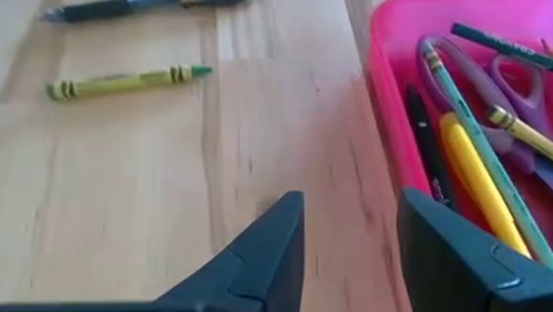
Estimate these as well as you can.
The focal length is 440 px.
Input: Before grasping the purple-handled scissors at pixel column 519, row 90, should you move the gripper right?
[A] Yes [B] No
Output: [A]
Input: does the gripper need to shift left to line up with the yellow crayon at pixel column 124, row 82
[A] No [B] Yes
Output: [B]
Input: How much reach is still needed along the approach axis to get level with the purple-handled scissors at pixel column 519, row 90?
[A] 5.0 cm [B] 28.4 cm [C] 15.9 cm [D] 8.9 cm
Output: [C]
